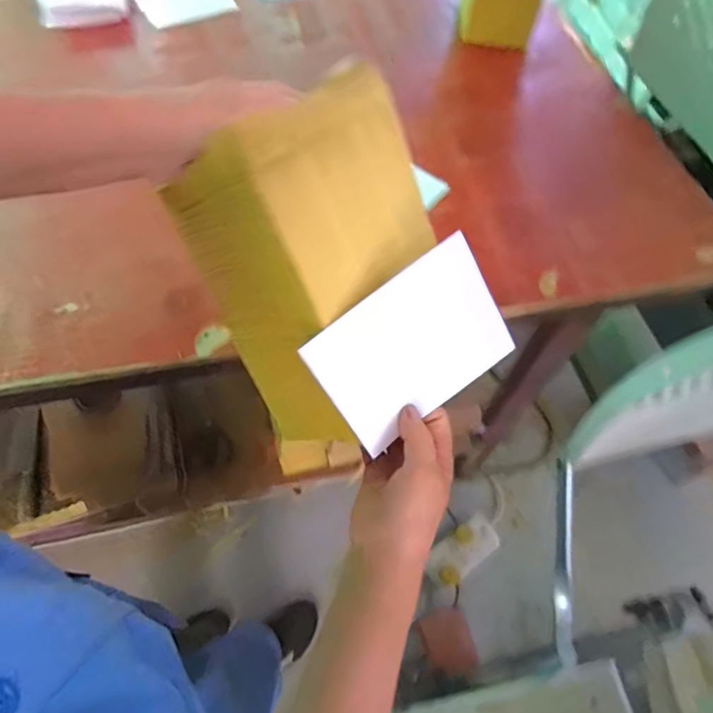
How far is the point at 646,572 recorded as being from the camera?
4.838 ft

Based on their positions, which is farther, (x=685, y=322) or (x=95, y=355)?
(x=685, y=322)

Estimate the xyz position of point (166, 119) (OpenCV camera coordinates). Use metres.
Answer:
(-0.120, -0.149, 0.314)

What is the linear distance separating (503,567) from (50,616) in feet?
4.07

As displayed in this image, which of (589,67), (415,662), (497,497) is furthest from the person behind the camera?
(497,497)

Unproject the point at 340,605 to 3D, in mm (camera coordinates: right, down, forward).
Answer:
(-11, 177, 339)

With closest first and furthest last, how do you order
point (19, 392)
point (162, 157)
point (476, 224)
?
point (162, 157) → point (19, 392) → point (476, 224)

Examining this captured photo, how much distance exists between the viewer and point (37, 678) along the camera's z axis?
210mm

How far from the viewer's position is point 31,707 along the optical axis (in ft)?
0.66

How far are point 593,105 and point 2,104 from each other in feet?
2.60

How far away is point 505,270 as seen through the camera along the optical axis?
0.59 meters

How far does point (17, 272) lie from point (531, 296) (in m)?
0.61

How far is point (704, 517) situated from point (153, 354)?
5.455 feet

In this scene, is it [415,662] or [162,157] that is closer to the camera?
[162,157]

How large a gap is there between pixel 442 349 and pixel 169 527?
1136 mm

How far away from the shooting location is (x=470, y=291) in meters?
0.38

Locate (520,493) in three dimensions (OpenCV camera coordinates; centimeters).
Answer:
(45.6, 38.2, 132.6)

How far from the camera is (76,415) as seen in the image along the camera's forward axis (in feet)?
2.96

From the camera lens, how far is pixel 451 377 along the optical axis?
15.34 inches

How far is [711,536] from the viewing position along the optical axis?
1.40m

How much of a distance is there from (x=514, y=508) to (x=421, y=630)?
45.6cm

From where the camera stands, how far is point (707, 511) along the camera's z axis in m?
1.46

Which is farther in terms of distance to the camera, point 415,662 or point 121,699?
point 415,662
